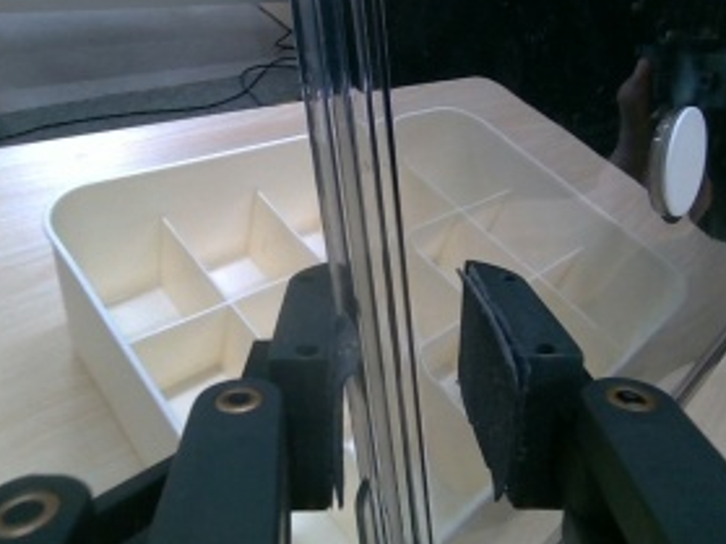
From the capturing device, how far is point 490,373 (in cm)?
8.7

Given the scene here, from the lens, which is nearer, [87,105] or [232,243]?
[232,243]

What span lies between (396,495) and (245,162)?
0.756ft

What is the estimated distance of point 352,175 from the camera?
3.27 inches

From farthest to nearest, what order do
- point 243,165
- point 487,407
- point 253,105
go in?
point 253,105, point 243,165, point 487,407

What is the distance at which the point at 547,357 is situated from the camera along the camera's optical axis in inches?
3.00

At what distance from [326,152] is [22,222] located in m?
0.294

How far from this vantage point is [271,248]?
0.315 meters

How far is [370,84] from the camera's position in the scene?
3.08 inches

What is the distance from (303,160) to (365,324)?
245 mm

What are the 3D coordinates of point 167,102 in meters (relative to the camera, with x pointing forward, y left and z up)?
(1.573, 0.552, 0.478)

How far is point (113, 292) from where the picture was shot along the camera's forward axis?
280mm

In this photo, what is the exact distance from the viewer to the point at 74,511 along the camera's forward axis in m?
0.054

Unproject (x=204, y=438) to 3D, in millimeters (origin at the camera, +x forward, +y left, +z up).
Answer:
(63, 18, -19)

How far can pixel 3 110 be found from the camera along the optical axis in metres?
1.316

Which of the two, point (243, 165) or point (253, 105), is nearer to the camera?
point (243, 165)

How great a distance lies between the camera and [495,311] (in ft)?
0.292

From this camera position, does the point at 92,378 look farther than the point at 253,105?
No

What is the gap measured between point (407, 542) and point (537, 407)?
0.123 ft

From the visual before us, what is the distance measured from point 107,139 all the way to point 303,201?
15.1 centimetres

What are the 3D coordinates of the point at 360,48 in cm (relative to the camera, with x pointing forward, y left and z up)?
(7.6, 0.0, 3.0)

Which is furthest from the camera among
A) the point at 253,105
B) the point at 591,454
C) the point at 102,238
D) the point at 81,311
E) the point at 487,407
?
the point at 253,105
